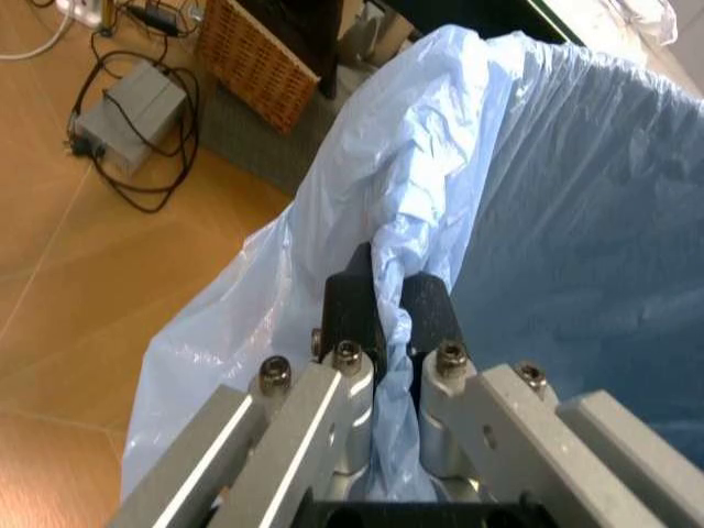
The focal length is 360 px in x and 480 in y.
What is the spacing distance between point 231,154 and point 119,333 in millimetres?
456

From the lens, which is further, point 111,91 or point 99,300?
point 111,91

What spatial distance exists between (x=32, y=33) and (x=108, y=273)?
0.513 metres

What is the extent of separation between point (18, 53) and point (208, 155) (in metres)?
0.427

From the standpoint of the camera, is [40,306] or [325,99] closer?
[40,306]

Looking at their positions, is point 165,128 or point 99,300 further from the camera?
point 165,128

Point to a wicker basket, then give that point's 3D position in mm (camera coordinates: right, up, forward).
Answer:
[259, 61], at (-221, 371, 862)

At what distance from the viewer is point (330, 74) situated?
1.160 metres

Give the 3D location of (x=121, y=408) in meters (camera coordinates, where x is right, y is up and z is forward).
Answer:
(-0.415, -0.199, 0.636)

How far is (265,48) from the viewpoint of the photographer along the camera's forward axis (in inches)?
33.16

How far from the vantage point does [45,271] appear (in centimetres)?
66.1

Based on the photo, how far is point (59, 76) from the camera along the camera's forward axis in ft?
2.712

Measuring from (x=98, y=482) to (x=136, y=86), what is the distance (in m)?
0.677

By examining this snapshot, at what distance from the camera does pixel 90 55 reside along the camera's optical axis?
0.889 m

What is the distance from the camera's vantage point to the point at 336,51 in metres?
1.102

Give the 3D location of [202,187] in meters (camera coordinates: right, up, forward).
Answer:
(-0.377, 0.146, 0.907)

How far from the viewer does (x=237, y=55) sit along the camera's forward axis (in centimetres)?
85.9

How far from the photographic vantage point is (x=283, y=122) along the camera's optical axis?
0.963 meters
